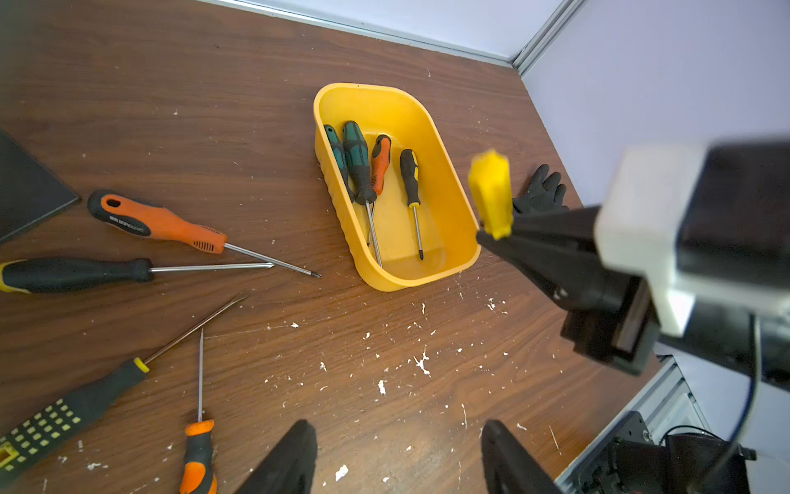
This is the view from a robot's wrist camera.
<question>Cutting the print down the middle and keeping only the right piece, would you still have most of the big orange screwdriver at (141, 218)?
1: yes
2: no</question>
<answer>2</answer>
<question>For the big orange screwdriver at (141, 218) to come late in a sideways sweep across the picture, which side should the sweep start on, right or left?
1: left
2: right</question>
<answer>2</answer>
